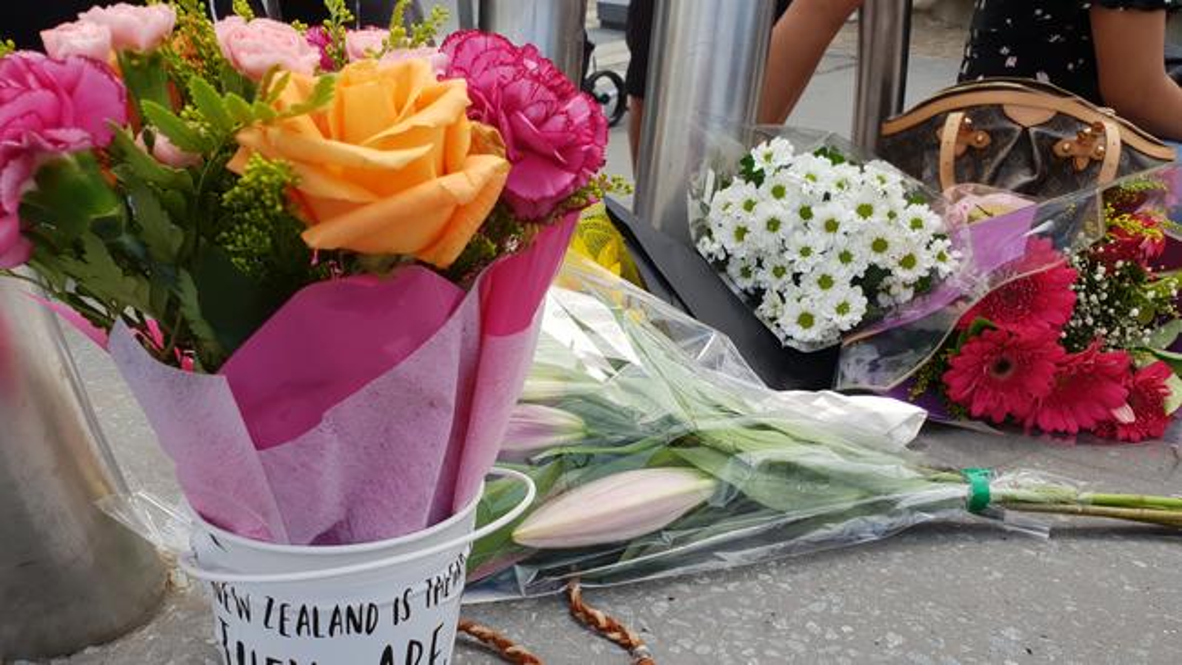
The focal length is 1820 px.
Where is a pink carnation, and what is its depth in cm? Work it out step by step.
Position in the image: (531, 119)
Edge pixels: (473, 31), (575, 189)
Span in the image = sqrt((575 - 473)**2 + (189 - 31)**2) = 188 px
Actual span ~ 6.9 cm
Depth = focal length * actual span / span in the image = 1820 * 6.9 / 188 = 66.8 cm
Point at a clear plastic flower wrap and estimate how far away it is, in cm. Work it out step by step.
Position in the image: (817, 233)
Edge pixels: (693, 186), (948, 280)
Span in the image = sqrt((948 - 693)**2 + (280 - 186)**2) = 272 px
Actual span ~ 17.2 cm
Depth = focal length * actual span / span in the image = 1820 * 17.2 / 272 = 115.1 cm
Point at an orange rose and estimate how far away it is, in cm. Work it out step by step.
Position in the image: (386, 162)
Edge pixels: (244, 129), (499, 195)
Span in the image = sqrt((499 - 244)**2 + (195 - 129)**2) = 263 px
Actual span ~ 9.0 cm
Depth = focal length * actual span / span in the image = 1820 * 9.0 / 263 = 62.3 cm
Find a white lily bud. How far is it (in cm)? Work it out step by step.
Position in the image: (615, 509)
Edge pixels: (513, 536), (717, 482)
Span in the image = sqrt((717 - 513)**2 + (536 - 482)**2) = 211 px
Actual span ~ 10.9 cm
Depth = focal length * actual span / span in the image = 1820 * 10.9 / 211 = 94.0 cm
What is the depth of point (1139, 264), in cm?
122.6
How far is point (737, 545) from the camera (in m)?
0.98
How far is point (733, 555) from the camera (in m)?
0.98
